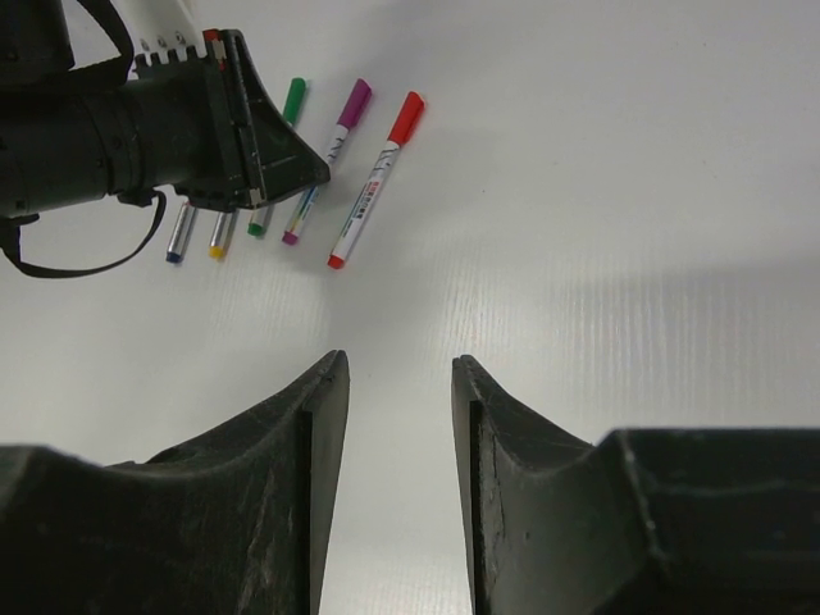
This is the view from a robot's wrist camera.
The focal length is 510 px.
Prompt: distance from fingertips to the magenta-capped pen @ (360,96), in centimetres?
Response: 30

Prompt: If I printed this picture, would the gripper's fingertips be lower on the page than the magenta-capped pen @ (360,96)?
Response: yes

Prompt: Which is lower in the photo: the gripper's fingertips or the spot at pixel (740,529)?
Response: the spot at pixel (740,529)

